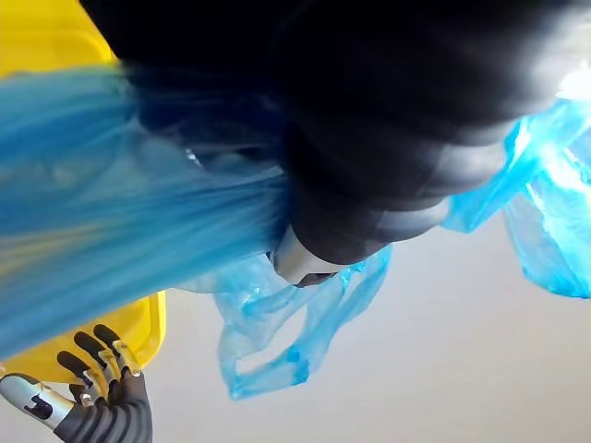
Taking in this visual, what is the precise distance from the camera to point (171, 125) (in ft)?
0.33

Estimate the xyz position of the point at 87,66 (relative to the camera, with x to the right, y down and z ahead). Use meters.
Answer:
(-0.082, -0.063, 0.106)

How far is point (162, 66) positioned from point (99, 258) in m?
0.08

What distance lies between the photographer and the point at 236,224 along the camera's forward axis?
0.354 ft

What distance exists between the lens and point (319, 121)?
6.3 centimetres

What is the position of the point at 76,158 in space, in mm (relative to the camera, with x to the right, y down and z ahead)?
(-96, -31, 118)

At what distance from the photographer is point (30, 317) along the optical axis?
11.2 cm

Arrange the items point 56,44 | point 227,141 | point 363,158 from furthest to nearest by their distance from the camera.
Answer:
1. point 56,44
2. point 227,141
3. point 363,158

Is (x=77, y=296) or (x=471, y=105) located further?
(x=77, y=296)

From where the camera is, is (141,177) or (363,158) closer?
(363,158)

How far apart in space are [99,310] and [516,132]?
17.8 cm

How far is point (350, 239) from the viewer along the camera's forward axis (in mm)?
84

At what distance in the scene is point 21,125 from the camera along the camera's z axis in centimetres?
9.7

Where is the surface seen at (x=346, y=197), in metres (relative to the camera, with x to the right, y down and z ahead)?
(0.012, -0.009, 0.074)

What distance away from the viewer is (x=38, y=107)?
9.6cm

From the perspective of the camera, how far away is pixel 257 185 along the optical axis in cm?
10.3

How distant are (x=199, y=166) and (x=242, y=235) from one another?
0.100 ft

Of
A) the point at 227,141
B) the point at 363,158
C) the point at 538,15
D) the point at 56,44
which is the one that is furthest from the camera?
the point at 56,44

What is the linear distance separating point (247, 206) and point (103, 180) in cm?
6.5

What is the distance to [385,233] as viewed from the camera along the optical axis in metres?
0.08

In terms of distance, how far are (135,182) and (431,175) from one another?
109 millimetres

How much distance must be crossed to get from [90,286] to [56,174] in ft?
0.17
